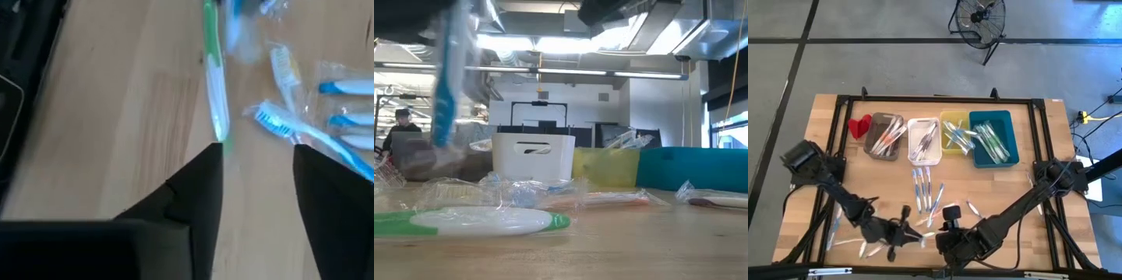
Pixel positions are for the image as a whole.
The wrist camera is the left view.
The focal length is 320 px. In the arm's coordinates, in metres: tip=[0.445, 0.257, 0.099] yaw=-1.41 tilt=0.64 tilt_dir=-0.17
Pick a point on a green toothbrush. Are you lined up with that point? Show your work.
Green toothbrush: at (213, 67)
Spot straight below the gripper: (209, 169)
Error right in the image ≈ -0.001 m
Error up in the image ≈ 0.070 m
Image right, in the arm's axes = (cos(yaw), sin(yaw)) = (cos(-1.41), sin(-1.41)) = (0.160, -0.987)
Image up, in the arm's axes = (-sin(yaw), cos(yaw)) = (0.987, 0.160)
Move = error right * image right + error up * image up = -0.001 * (0.160, -0.987) + 0.070 * (0.987, 0.160) = (0.069, 0.012) m
Target = tip + move = (0.445, 0.257) + (0.069, 0.012) = (0.514, 0.269) m
Distance to move = sqrt(0.069^2 + 0.012^2) = 0.070 m
Lined up (within 0.02 m)? 0.070 >= 0.02, so no
